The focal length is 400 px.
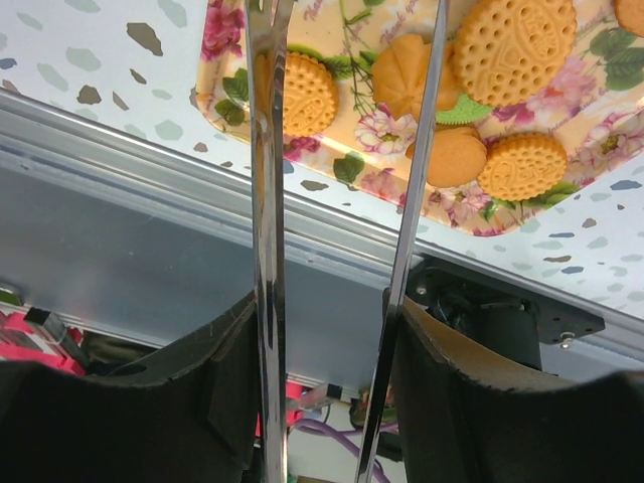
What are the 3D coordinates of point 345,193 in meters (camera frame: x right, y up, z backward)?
(0.011, 0.039, -0.285)

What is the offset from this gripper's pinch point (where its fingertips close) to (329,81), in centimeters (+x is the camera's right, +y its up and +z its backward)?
(0.1, 10.0, -4.5)

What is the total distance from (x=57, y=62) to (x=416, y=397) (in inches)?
10.36

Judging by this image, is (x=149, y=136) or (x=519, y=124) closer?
(x=519, y=124)

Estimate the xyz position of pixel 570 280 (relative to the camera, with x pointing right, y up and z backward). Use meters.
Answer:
(0.206, -0.028, -0.336)

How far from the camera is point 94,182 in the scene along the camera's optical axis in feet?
1.03

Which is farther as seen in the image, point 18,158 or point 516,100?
point 18,158

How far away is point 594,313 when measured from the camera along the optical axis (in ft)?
1.23

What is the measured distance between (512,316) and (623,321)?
0.422 ft

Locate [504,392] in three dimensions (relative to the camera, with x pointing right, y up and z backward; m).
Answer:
(0.021, -0.018, -0.048)

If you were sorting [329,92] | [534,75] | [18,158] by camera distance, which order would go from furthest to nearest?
[18,158], [329,92], [534,75]

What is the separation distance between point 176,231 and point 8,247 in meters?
0.25

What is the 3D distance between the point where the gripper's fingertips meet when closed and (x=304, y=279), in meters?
0.25

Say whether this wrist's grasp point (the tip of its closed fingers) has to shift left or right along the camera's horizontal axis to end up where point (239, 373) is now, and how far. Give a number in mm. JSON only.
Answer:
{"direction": "left", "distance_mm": 21}

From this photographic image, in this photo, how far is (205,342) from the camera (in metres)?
0.09

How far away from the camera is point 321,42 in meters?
0.19

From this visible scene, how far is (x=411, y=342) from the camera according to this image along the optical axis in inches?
3.96

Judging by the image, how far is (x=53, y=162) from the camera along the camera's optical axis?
30.1 cm

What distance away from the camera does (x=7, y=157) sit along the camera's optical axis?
0.30 meters

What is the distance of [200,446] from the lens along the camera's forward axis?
6.8 cm

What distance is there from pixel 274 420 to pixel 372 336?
41.3cm

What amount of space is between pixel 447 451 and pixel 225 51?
0.652 feet

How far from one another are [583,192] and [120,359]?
3.548ft

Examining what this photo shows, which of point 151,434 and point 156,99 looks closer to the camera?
point 151,434

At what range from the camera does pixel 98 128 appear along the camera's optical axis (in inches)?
10.45

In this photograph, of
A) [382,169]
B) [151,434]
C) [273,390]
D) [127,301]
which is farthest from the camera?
[127,301]

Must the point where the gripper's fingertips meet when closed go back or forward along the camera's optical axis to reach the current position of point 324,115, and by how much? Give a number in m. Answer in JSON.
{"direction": "forward", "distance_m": 0.059}
